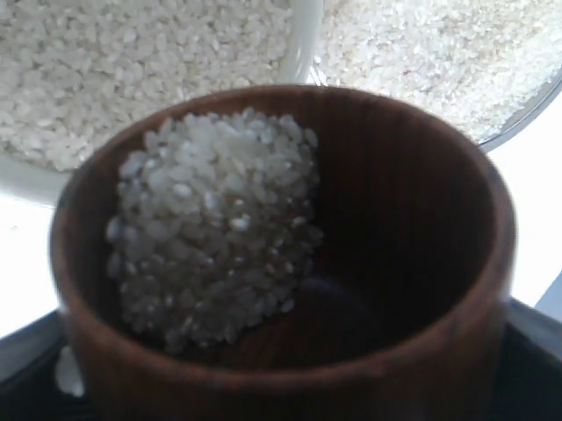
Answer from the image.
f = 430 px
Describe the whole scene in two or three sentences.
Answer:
A dark brown wooden cup, seen close up from above, holds a clump of white rice against its left side. Behind it are two more containers of white rice, one at the upper left and one at the upper right. They stand on a bright white surface.
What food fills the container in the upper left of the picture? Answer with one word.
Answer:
Rice
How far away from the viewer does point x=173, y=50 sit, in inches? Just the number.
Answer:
5.3
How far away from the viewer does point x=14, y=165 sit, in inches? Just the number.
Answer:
5.0
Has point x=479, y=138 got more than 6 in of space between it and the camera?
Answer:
yes
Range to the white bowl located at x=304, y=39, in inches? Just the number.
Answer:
6.0
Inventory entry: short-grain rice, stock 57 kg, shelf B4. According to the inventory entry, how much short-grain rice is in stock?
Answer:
There are 57 kg of short-grain rice in stock.
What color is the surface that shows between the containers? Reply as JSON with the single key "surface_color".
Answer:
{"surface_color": "white"}
